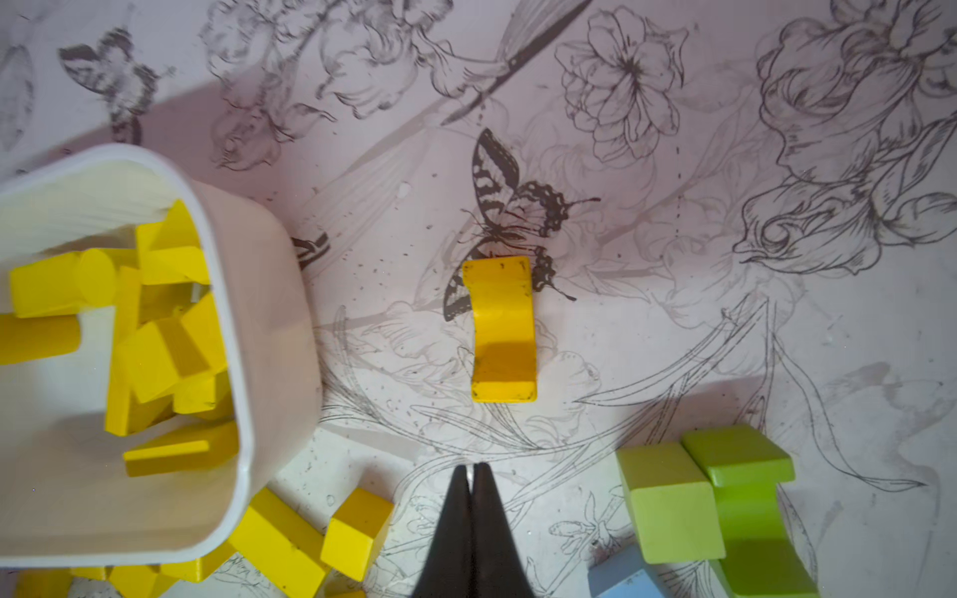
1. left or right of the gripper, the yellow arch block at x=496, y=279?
right
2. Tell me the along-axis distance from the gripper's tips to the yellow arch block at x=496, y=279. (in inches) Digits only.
2.7
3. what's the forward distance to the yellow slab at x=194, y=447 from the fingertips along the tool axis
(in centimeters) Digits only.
6.1
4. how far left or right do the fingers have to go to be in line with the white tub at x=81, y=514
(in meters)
left 0.215
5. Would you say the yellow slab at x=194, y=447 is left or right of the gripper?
left
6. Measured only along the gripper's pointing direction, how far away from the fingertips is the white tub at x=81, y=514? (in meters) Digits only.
0.051
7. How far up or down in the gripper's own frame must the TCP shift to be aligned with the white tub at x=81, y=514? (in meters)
down 0.097
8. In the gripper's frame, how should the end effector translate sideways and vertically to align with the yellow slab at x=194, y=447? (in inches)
left 5.8, then down 2.4
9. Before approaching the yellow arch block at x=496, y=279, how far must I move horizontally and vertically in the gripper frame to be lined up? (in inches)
right 0.4, then up 1.1
